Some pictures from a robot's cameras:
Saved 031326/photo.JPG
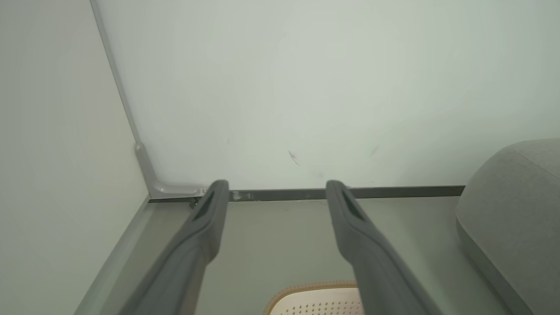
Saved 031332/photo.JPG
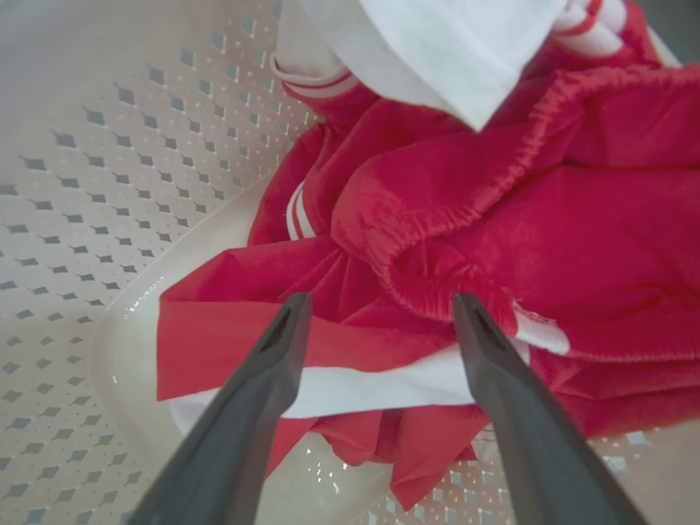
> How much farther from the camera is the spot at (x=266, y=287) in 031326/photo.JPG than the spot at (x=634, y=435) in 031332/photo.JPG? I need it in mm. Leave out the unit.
504
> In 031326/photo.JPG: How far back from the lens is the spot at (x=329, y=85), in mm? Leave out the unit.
721
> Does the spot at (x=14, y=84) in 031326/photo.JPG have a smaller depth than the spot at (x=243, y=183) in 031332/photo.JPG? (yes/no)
No.
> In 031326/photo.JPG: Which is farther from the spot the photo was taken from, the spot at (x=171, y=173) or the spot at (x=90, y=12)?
spot at (x=171, y=173)
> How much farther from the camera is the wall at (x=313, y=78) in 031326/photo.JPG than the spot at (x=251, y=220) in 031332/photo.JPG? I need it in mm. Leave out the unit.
460
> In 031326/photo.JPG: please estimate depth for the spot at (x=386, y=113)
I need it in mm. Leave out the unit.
764
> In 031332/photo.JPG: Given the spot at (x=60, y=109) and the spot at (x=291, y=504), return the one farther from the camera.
spot at (x=291, y=504)
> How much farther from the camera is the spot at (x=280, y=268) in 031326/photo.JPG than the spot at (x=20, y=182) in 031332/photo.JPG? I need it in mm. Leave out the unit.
541
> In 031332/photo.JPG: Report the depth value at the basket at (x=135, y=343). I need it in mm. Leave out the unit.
252
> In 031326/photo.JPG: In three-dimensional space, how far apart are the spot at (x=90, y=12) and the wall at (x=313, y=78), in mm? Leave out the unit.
597
